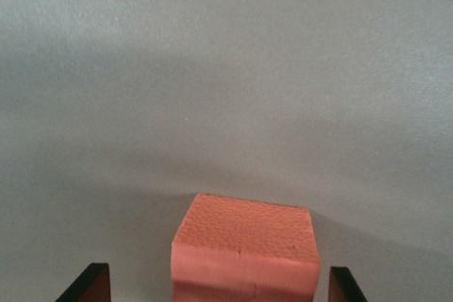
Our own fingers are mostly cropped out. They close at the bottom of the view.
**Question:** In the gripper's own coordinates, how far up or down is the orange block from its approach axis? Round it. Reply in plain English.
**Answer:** Looks like 2 centimeters up.

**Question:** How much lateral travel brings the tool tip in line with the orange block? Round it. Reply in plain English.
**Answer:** 1 centimeter right.

